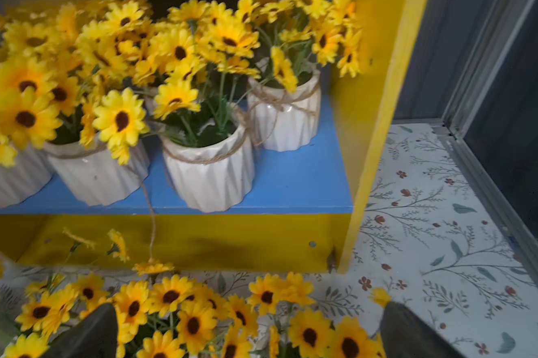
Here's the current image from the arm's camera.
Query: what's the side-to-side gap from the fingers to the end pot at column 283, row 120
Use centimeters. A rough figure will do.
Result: 3 cm right
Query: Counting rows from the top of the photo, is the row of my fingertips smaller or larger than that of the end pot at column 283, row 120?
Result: larger
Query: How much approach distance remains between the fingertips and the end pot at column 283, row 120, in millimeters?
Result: 245 mm
